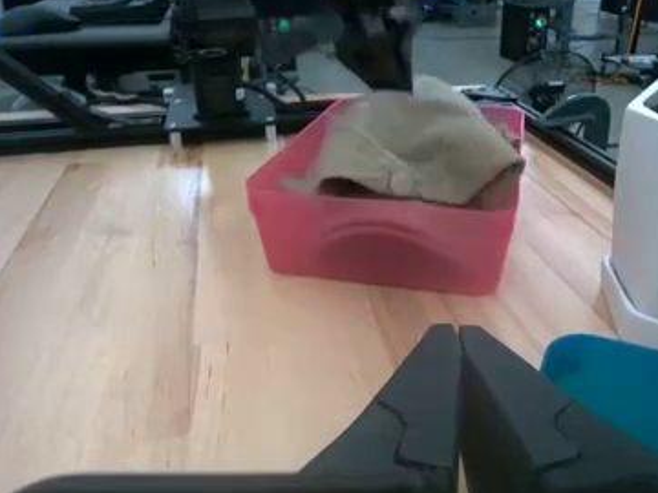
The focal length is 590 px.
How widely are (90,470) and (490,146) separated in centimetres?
30.3

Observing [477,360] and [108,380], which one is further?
[108,380]

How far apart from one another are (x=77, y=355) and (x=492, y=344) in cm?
33.2

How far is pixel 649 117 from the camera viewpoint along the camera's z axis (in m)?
0.29

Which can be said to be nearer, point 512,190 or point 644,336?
point 644,336

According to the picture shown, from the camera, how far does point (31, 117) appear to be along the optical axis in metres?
0.78

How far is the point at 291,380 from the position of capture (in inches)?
13.22

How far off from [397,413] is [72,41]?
114.4 cm

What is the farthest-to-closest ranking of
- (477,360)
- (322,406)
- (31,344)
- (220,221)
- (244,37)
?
(244,37), (220,221), (31,344), (322,406), (477,360)

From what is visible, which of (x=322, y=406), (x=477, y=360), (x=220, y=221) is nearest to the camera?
(x=477, y=360)

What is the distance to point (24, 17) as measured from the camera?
1109mm

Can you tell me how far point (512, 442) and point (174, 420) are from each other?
0.27 meters

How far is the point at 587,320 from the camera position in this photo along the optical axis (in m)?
0.37

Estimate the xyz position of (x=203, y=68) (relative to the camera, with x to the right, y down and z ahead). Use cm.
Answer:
(-13.9, -20.3, 69.7)

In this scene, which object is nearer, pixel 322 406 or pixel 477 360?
pixel 477 360

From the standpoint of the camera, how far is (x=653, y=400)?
0.769 ft

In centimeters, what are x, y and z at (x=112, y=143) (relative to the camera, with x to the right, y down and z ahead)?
(-24.7, -11.9, 72.1)

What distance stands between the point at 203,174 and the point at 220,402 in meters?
0.35

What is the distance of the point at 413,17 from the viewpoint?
43.6 cm

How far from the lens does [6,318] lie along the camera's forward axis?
0.41 meters

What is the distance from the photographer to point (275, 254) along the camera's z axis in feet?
1.44

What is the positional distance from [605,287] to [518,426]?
0.35m

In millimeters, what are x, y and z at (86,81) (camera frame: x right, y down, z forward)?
(-426, -295, 1118)
